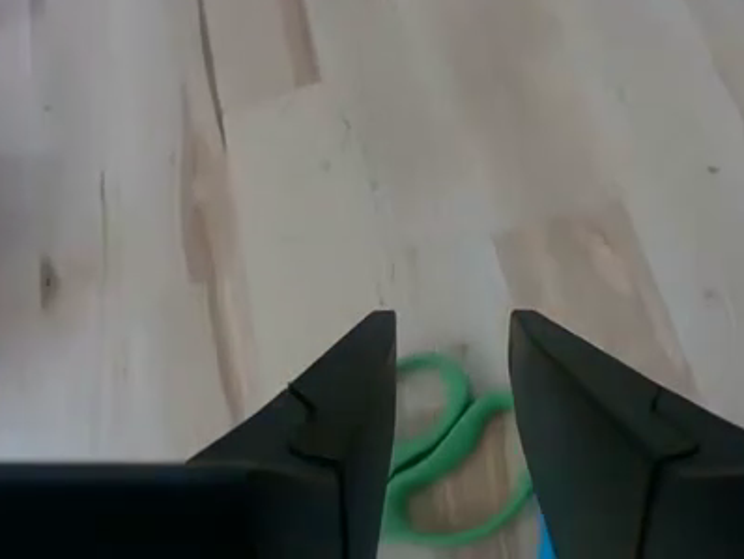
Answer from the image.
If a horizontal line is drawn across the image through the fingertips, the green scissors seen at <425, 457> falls below it.
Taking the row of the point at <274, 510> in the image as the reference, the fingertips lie above it.
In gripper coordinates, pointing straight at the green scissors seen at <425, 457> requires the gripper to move down.
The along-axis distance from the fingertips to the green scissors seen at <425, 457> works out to 52 millimeters.
